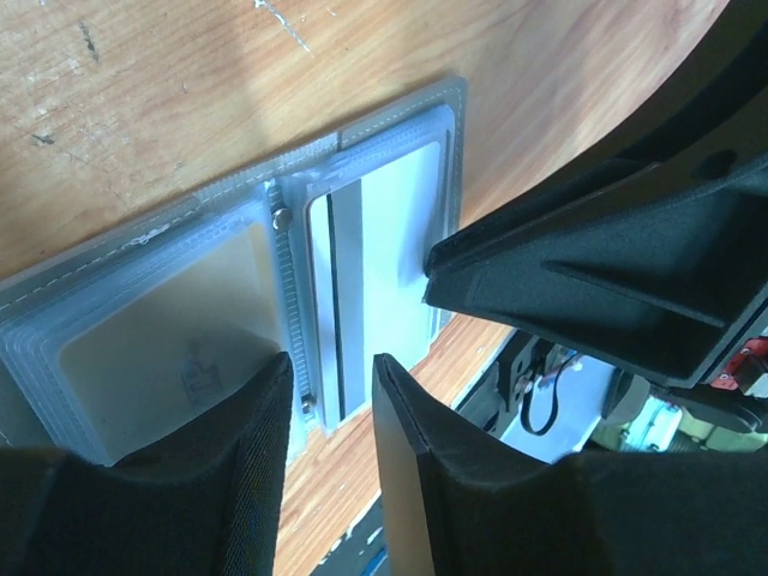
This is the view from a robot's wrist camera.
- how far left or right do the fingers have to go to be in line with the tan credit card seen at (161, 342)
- 1.4 in left to line up with the tan credit card seen at (161, 342).
